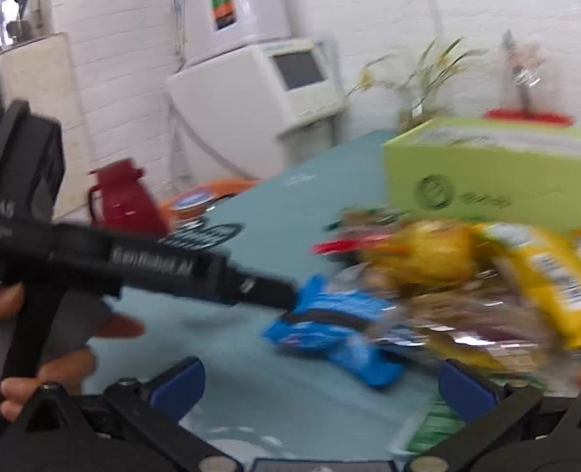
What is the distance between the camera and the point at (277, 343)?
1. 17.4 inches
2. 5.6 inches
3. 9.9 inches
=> 3
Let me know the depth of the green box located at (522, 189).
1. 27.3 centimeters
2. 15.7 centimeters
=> 1
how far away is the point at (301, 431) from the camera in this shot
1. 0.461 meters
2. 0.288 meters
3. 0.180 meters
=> 3
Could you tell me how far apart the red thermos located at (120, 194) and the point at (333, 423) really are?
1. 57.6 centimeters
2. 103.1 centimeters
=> 1
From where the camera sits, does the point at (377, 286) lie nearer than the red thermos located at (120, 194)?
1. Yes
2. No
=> 1
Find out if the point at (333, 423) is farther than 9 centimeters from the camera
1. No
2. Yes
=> 2
